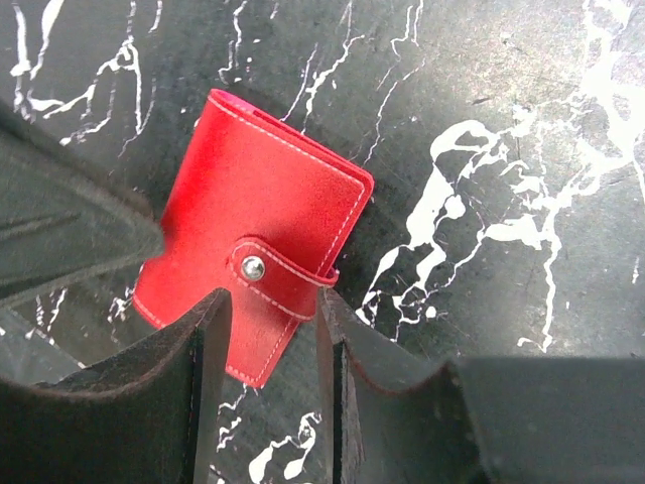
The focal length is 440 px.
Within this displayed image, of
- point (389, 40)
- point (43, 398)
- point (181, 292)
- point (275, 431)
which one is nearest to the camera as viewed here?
point (43, 398)

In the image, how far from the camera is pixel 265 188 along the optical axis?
0.165 m

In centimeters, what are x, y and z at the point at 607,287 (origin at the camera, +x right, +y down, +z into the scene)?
(10.0, 1.6, 15.9)

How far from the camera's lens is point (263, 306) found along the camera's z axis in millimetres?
177

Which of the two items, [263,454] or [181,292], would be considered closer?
[181,292]

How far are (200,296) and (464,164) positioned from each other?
4.63 inches

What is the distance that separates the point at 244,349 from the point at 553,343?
12.1 cm

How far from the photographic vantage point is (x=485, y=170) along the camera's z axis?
0.529 feet

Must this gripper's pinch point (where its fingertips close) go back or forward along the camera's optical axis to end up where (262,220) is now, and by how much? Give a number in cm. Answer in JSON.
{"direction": "forward", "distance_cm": 2.0}

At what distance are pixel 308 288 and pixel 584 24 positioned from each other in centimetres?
12.6

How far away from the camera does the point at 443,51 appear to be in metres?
0.156

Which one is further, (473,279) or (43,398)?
(473,279)

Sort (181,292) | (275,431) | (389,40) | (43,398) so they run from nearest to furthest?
(43,398), (389,40), (181,292), (275,431)

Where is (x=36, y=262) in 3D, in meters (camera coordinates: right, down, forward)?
(-0.099, 0.007, 0.144)

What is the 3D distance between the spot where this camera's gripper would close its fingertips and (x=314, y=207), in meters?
0.038

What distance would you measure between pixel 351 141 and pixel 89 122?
0.425ft

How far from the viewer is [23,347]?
25.9 cm

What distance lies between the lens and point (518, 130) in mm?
155

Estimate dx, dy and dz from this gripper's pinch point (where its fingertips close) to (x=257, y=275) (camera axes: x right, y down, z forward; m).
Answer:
(-0.008, -0.006, 0.022)

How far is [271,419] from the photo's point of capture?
0.702 ft

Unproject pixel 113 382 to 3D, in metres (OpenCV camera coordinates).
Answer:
(-0.034, 0.023, 0.068)

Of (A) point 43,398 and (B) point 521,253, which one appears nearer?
(A) point 43,398

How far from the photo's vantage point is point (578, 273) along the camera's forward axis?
6.33 inches

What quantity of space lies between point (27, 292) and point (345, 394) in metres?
0.119

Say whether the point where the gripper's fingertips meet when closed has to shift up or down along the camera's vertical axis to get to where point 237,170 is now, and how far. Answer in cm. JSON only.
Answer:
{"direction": "up", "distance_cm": 4.7}

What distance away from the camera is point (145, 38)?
0.610 feet
